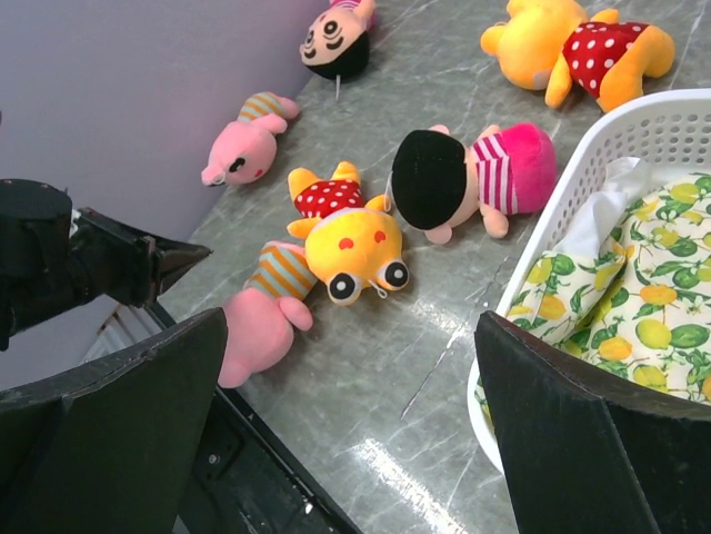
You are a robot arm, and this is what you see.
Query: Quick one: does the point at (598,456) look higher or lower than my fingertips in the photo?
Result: lower
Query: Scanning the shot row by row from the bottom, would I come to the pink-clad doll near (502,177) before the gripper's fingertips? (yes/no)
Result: no
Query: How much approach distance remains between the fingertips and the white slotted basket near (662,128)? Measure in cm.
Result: 26.3 centimeters
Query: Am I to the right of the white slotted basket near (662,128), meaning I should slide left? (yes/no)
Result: no
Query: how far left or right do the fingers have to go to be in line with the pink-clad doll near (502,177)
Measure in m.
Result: 0.144 meters to the right
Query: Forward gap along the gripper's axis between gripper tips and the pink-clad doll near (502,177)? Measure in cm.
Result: 27.2 centimeters
